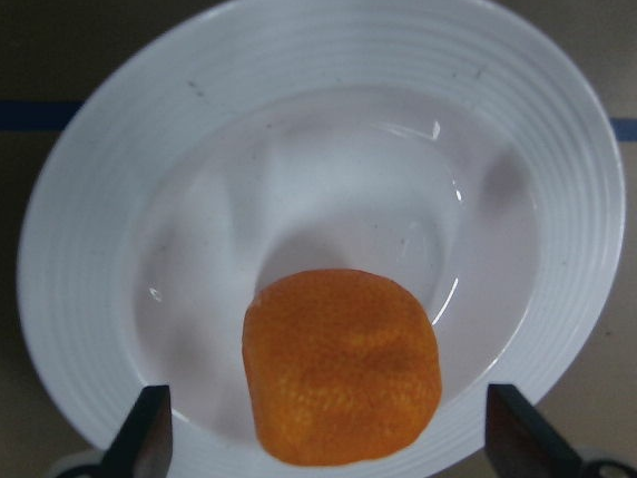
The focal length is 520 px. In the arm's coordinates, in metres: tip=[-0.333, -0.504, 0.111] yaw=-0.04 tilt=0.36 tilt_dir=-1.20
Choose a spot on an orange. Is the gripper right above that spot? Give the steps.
Orange: pixel (341, 350)
Spot straight below the gripper: (302, 326)
Gap right in the picture ≈ 0.013 m
Gap up in the picture ≈ -0.007 m
Picture right, in the arm's axes = (cos(yaw), sin(yaw)) = (cos(-0.04), sin(-0.04)) = (0.999, -0.040)
Picture up, in the arm's axes = (-sin(yaw), cos(yaw)) = (0.040, 0.999)
Move = gap right · picture right + gap up · picture up = 0.013 · (0.999, -0.040) + (-0.007) · (0.040, 0.999) = (0.013, -0.008) m
New position = tip + move = (-0.333, -0.504) + (0.013, -0.008) = (-0.320, -0.512) m
Length of the move = √(0.013² + (-0.008)²) = 0.015 m
Lined up (within 0.02 m)? 0.015 < 0.02, so yes
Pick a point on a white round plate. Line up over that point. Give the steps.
White round plate: pixel (385, 126)
Spot straight below the gripper: (302, 326)
Gap right in the picture ≈ 0.039 m
Gap up in the picture ≈ 0.065 m
Picture right, in the arm's axes = (cos(yaw), sin(yaw)) = (cos(-0.04), sin(-0.04)) = (0.999, -0.040)
Picture up, in the arm's axes = (-sin(yaw), cos(yaw)) = (0.040, 0.999)
Move = gap right · picture right + gap up · picture up = 0.039 · (0.999, -0.040) + 0.065 · (0.040, 0.999) = (0.042, 0.063) m
New position = tip + move = (-0.333, -0.504) + (0.042, 0.063) = (-0.291, -0.441) m
Length of the move = √(0.042² + 0.063²) = 0.076 m
Lined up before the move (within 0.02 m)? 0.076 ≥ 0.02, so no
